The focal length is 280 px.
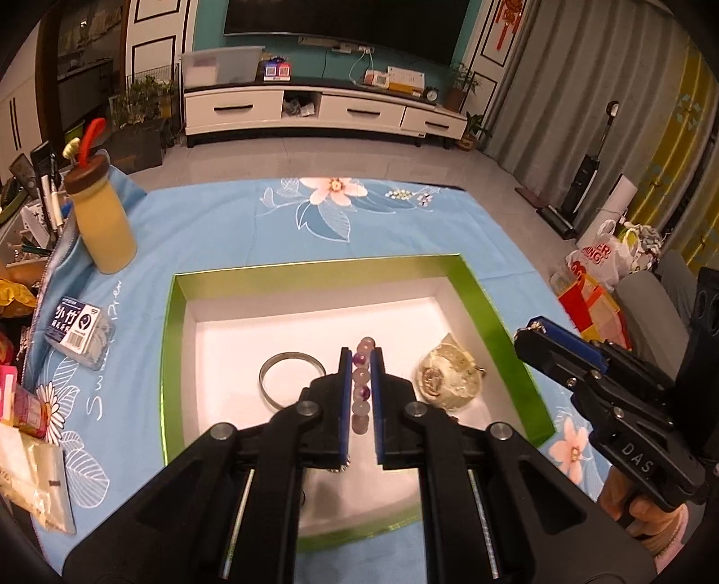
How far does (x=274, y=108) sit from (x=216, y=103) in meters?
0.360

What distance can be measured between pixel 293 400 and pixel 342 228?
0.243 m

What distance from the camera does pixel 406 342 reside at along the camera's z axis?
279 millimetres

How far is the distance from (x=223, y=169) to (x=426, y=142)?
161.7 centimetres

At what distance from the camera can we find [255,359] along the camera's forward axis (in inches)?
9.11

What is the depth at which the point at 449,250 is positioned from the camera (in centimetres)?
39.9

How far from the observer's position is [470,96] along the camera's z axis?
1.899 m

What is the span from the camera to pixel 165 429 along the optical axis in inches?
4.62

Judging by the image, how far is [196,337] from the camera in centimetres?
22.7

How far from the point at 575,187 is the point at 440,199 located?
1.726 m

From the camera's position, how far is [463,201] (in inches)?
20.53

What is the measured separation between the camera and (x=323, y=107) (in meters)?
1.466

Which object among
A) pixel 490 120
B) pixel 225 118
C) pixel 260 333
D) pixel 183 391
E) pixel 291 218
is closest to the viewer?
pixel 183 391

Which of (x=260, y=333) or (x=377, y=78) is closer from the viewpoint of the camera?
(x=260, y=333)

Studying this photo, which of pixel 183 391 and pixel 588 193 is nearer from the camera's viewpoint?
pixel 183 391

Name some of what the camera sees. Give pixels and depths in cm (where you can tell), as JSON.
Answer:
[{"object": "small blue-labelled packet", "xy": [78, 327]}, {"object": "green box", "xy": [485, 310], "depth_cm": 24.4}, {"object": "yellow bottle", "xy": [101, 220]}, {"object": "metal bangle", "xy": [290, 382]}, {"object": "pale watch", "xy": [450, 379], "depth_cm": 21.6}, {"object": "blue flowered cloth", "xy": [215, 225], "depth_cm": 33.1}]

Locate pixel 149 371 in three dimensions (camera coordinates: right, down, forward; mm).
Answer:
(-197, 81, 194)

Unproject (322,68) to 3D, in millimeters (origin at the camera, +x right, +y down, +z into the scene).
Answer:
(-261, -1511, 1483)
